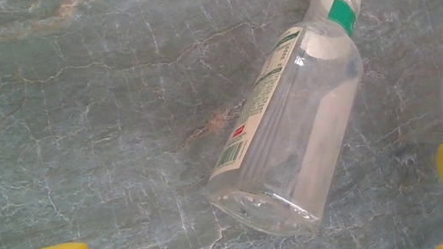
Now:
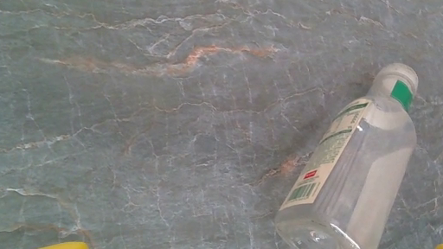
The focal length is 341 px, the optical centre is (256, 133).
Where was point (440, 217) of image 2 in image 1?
[405, 146]
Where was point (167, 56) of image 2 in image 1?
[29, 10]
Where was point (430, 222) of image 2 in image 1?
[394, 154]
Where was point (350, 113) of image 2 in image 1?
[281, 47]
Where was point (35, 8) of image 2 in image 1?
out of view
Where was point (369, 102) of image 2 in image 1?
[300, 30]
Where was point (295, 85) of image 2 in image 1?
[214, 23]
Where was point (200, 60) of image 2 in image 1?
[78, 9]
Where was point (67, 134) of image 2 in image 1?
out of view
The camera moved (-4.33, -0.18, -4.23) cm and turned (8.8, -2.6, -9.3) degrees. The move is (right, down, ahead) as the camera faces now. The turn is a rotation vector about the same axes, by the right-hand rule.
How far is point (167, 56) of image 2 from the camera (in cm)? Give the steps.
Same point in image 1: (29, 10)
Lens distortion: small
With the camera's turn undone = (29, 10) rotated by (-8.8, 2.6, 9.3) degrees = (78, 38)
Shift in x = 78 - 167 = -89 px
Pixels from centre = 78 - 256 = -178 px
Depth = (focal length * move right - pixels from centre * move ahead) / shift = (341 * (-4.33) - (-178) * (-4.23)) / (-89) = (-1476.53 - 752.94) / (-89) = -2229.47 / (-89) = 25.1 cm
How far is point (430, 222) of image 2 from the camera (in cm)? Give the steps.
Same point in image 1: (394, 154)
Lens distortion: small
With the camera's turn undone = (394, 154) rotated by (-8.8, 2.6, 9.3) degrees = (406, 233)
Shift in x = 406 - 430 = -24 px
Pixels from centre = 406 - 256 = 150 px
Depth = (focal length * move right - pixels from centre * move ahead) / shift = (341 * (-4.33) - 150 * (-4.23)) / (-24) = (-1476.53 - (-634.5)) / (-24) = -842.03 / (-24) = 35.1 cm
